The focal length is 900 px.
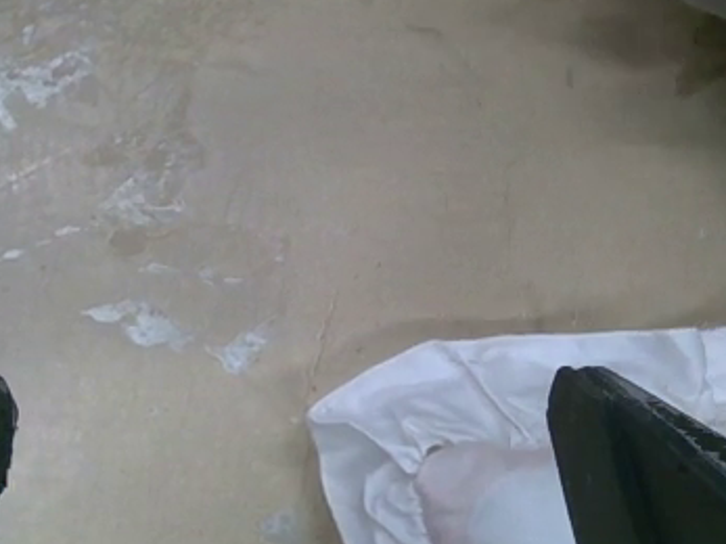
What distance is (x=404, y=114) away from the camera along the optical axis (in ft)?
1.273

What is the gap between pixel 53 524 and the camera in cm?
32.7

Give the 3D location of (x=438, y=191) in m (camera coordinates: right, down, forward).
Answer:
(0.032, -0.035, 0.383)

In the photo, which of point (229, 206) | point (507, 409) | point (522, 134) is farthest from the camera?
point (522, 134)

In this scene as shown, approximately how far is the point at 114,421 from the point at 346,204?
0.126m

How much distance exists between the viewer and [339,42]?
15.31 inches

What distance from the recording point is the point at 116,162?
1.175ft

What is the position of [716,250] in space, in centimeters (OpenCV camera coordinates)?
(15.8, -1.0, 40.4)

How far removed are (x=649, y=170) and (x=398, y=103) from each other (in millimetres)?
118

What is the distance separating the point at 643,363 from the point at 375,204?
0.123m

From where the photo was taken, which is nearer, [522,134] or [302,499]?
[302,499]

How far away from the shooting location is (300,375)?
1.169ft

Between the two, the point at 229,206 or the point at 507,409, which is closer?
the point at 507,409

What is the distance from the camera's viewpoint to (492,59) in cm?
40.2

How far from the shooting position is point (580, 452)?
0.451ft

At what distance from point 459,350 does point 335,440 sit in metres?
0.058

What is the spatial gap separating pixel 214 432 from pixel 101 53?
0.161 meters

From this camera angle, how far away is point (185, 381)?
34.7 cm

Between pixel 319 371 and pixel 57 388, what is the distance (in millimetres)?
100

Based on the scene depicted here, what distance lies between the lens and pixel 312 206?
14.62 inches

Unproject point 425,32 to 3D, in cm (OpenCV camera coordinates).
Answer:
(2.8, -10.7, 39.8)

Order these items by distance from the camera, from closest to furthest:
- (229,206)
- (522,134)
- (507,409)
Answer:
(507,409) < (229,206) < (522,134)
